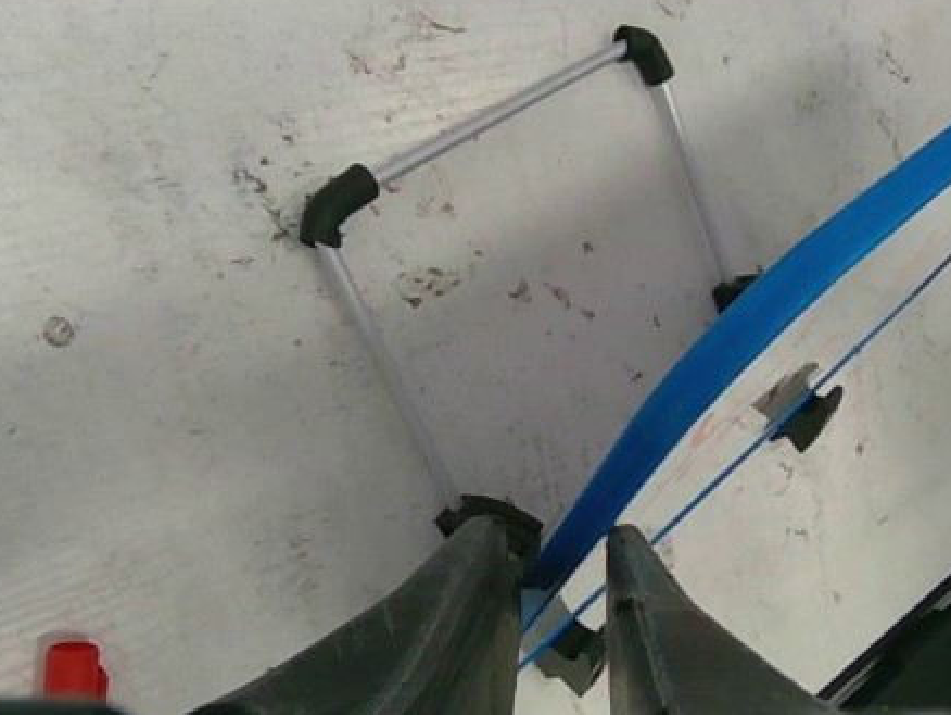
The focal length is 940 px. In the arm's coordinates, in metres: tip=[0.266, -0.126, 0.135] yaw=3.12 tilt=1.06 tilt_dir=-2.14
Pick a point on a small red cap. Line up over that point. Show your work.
Small red cap: pixel (72, 661)
Spot straight below the gripper: (236, 480)
Gap right in the image ≈ -0.040 m
Gap up in the image ≈ -0.040 m
Image right, in the arm's axes = (cos(yaw), sin(yaw)) = (cos(3.12), sin(3.12)) = (-1.000, 0.022)
Image up, in the arm's axes = (-sin(yaw), cos(yaw)) = (-0.022, -1.000)
Move = gap right * image right + gap up * image up = -0.040 * (-1.000, 0.022) + (-0.040) * (-0.022, -1.000) = (0.041, 0.039) m
New position = tip + move = (0.266, -0.126) + (0.041, 0.039) = (0.307, -0.087) m
Distance to move = sqrt(0.041^2 + 0.039^2) = 0.057 m
Lined up to begin with (within 0.02 m)? 0.057 >= 0.02, so no
